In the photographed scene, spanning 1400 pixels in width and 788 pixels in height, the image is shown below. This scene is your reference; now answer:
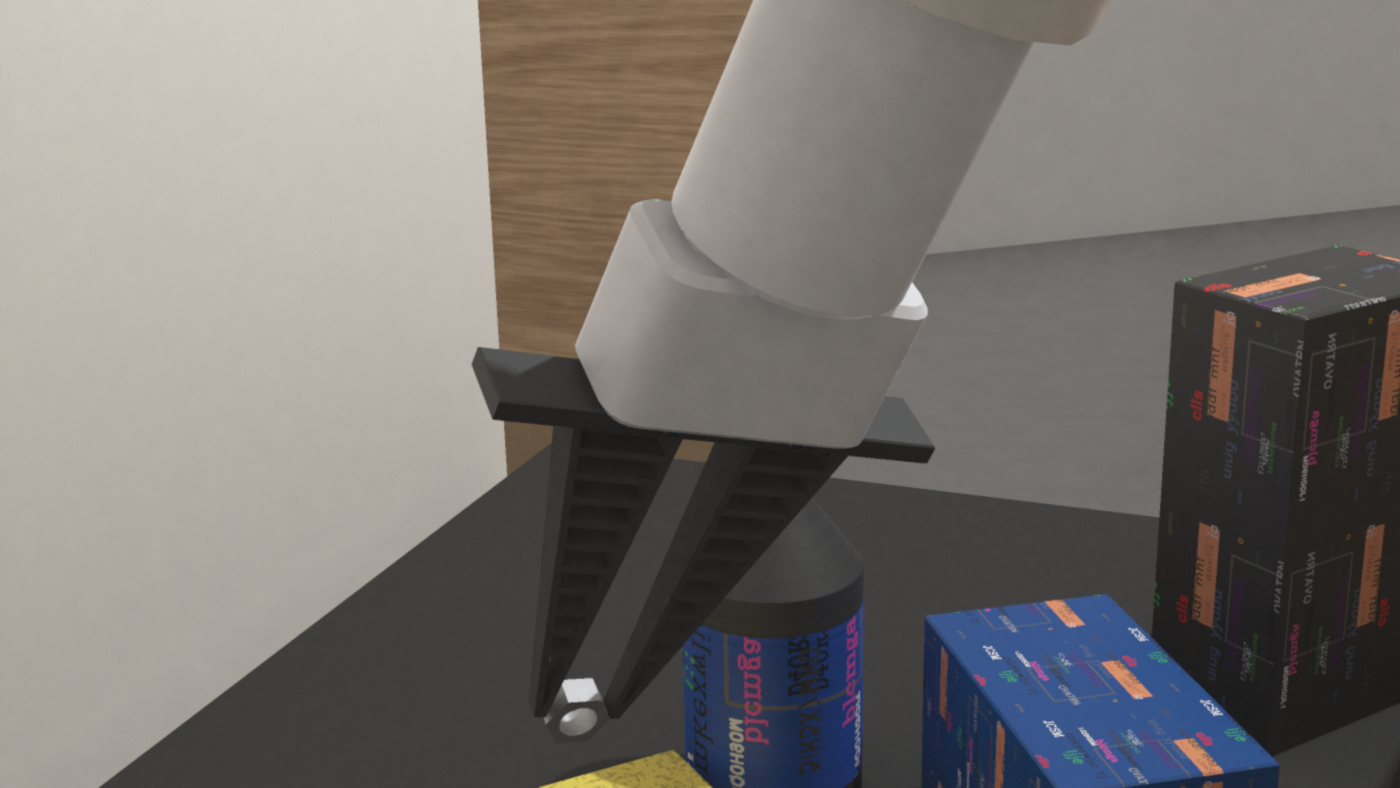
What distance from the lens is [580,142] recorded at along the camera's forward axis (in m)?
3.008

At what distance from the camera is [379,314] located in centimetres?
91.8

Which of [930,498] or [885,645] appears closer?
[885,645]

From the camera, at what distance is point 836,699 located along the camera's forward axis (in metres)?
0.638

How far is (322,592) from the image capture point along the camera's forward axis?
35.20 inches

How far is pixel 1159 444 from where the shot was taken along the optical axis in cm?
270.3

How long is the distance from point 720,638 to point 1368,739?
0.270 meters

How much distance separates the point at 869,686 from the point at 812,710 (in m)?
0.126

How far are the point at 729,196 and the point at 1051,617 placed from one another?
0.314 metres

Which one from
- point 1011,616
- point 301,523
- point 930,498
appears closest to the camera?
point 1011,616

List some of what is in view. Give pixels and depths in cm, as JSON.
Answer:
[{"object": "nut", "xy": [584, 713], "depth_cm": 49.8}]

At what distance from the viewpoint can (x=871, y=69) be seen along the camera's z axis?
0.364m

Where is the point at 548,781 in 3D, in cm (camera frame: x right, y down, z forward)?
(-5.8, 14.8, 68.9)

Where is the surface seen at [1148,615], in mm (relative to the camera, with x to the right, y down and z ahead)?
(201, 99, 812)

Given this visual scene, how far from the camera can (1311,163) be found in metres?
3.997

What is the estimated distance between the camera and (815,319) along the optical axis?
0.409m

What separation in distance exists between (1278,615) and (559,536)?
13.50 inches

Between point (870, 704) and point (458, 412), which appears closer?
point (870, 704)
